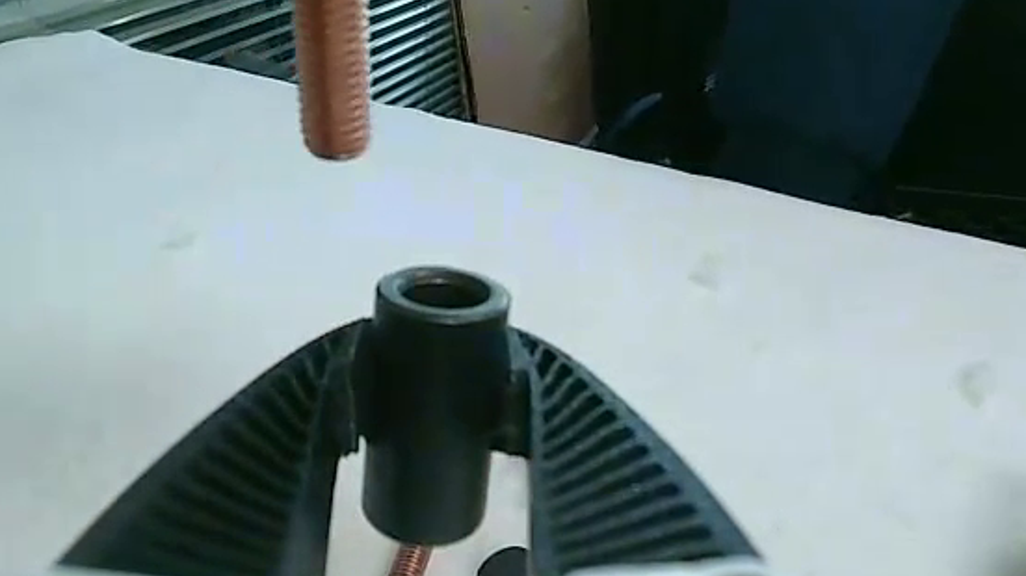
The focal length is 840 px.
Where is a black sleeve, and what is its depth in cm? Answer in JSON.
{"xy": [439, 400], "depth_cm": 11.9}
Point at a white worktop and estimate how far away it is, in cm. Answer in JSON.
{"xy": [75, 194], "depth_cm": 46.5}
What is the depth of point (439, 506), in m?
0.126
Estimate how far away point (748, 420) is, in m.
0.312
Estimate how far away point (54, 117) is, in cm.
56.0
